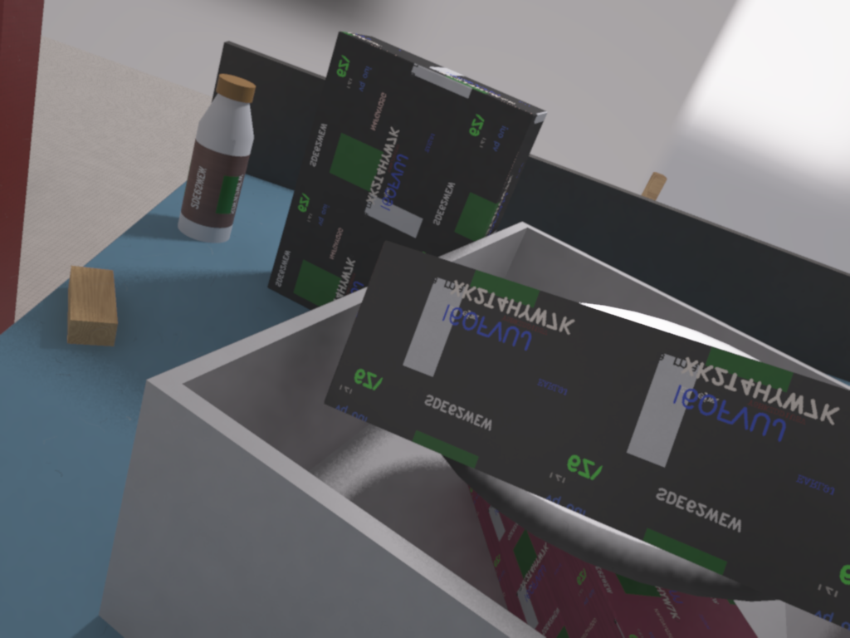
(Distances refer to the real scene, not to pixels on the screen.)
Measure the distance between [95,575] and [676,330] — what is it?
1.233ft

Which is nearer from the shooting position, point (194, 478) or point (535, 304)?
point (194, 478)

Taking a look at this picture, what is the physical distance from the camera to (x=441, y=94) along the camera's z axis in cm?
46.0

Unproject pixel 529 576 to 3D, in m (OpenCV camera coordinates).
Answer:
(0.052, 0.129, 0.331)

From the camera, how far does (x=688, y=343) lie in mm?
228

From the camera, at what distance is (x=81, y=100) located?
3498 millimetres

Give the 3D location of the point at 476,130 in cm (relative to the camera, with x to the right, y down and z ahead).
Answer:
(3.6, -13.1, 46.0)

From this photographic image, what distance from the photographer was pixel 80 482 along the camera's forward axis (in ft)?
1.059

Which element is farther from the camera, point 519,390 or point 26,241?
point 26,241

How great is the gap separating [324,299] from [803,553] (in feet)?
1.318

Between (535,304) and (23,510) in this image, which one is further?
(23,510)

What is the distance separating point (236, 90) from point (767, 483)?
19.11 inches

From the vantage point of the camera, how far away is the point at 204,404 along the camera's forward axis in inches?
8.60

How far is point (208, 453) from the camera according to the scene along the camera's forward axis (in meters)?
0.215

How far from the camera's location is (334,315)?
0.998 feet

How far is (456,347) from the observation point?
0.827 ft

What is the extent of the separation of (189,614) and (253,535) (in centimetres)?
5.5
